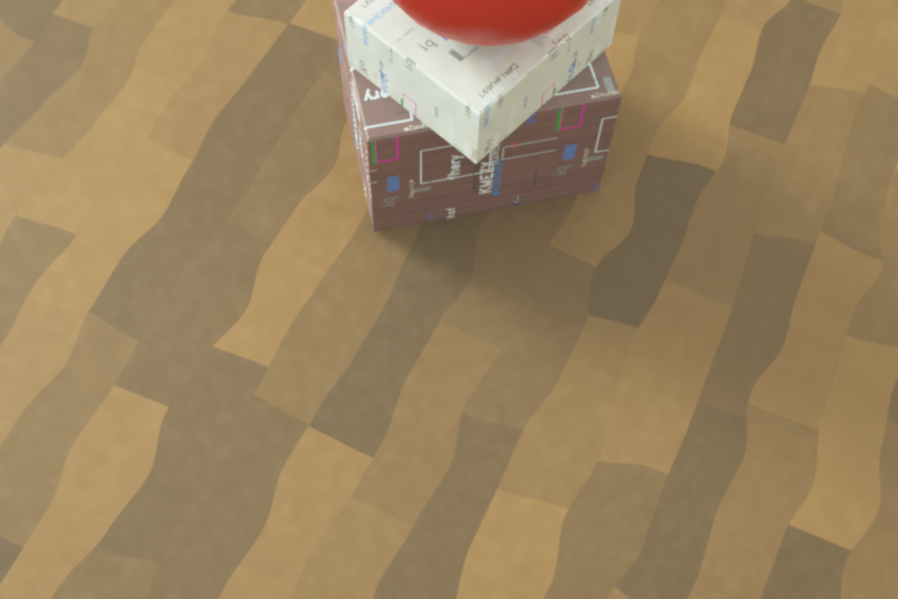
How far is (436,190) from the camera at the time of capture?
413 mm

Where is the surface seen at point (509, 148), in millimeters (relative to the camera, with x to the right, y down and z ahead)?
(21, -52, 400)

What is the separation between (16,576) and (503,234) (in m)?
0.20

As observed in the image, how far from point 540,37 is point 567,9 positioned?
0.110 ft

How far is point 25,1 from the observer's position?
1.564 ft

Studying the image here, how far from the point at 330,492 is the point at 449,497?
0.04 metres

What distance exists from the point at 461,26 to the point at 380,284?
119 millimetres

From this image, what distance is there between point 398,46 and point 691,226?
13.8cm

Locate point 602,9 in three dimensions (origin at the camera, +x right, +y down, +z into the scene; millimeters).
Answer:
(49, -92, 371)

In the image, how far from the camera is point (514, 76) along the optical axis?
0.36 meters

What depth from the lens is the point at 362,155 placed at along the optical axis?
412mm

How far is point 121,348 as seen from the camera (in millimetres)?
405

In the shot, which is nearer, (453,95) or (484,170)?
(453,95)

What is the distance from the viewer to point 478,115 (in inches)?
13.80

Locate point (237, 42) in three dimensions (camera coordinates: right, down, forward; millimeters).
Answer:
(-86, -104, 469)

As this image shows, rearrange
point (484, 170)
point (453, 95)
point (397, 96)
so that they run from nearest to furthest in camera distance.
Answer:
point (453, 95)
point (397, 96)
point (484, 170)

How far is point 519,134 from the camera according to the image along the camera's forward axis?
1.292 ft

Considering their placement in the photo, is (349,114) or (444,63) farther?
(349,114)

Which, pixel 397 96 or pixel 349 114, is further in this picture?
pixel 349 114

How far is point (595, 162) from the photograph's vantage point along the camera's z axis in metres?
0.42

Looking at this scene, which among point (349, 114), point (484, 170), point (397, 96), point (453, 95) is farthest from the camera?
point (349, 114)

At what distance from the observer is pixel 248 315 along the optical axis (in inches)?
16.23

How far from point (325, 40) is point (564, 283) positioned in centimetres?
14.4
